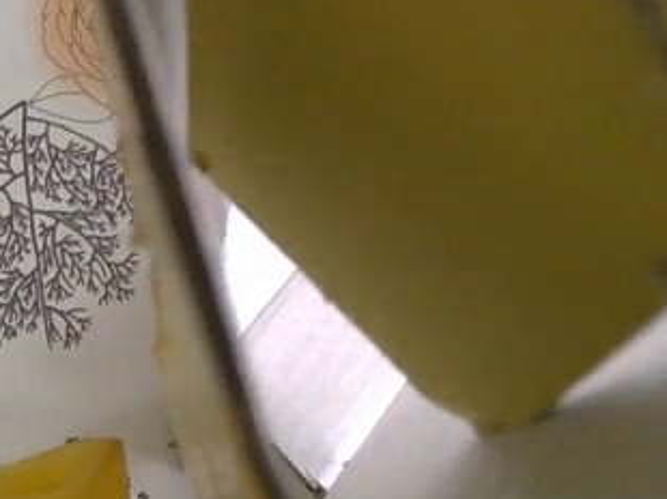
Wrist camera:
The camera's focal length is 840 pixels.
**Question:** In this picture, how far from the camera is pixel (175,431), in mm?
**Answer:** 147 mm

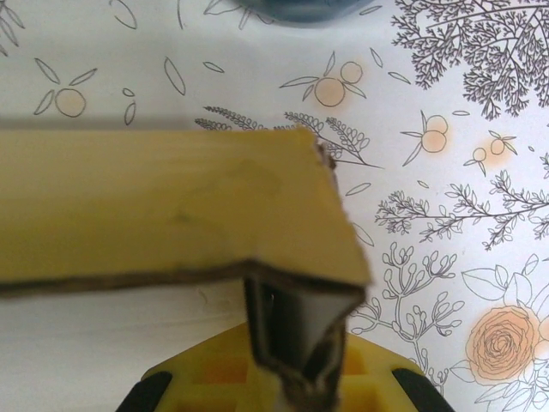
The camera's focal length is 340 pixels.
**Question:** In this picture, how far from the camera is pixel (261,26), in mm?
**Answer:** 117 mm

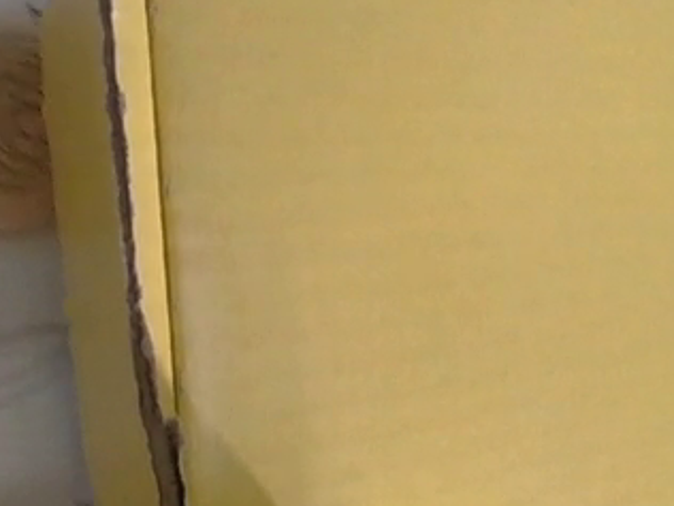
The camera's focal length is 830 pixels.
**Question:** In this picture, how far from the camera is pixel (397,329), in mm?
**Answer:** 96 mm

